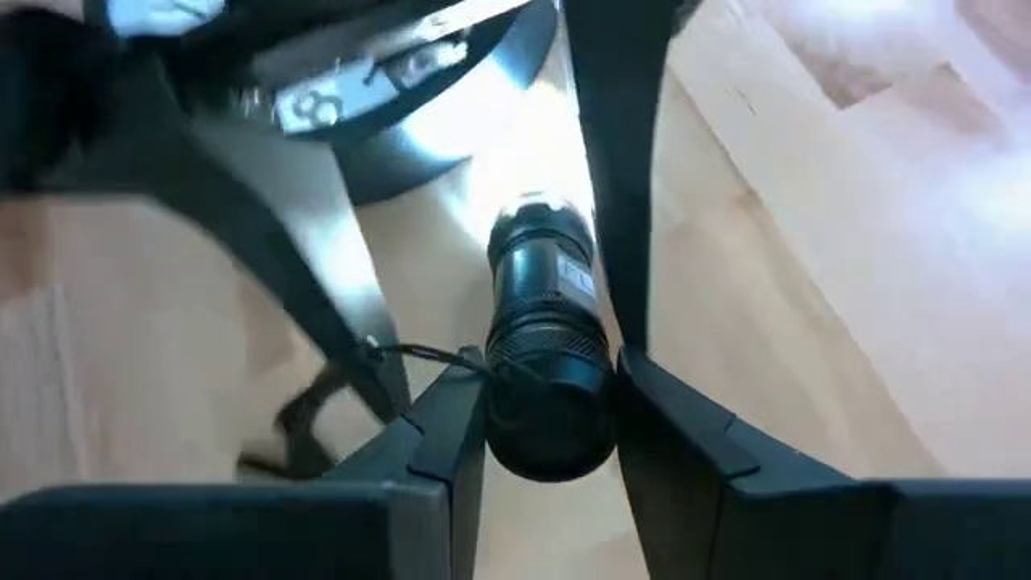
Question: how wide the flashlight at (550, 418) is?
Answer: 23 millimeters.

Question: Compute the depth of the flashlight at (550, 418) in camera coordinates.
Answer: 90 millimeters.

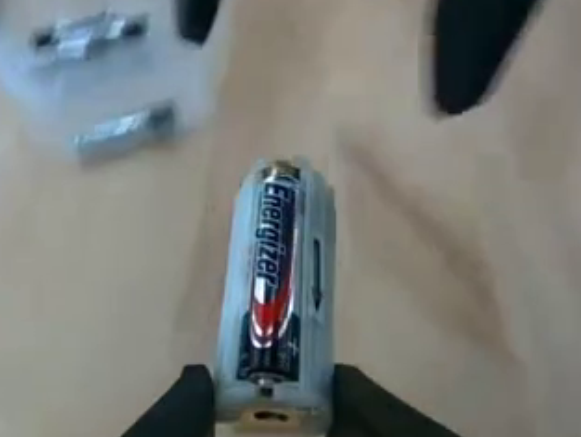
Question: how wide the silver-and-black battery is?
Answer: 20 millimeters.

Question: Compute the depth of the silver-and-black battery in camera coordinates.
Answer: 98 millimeters.

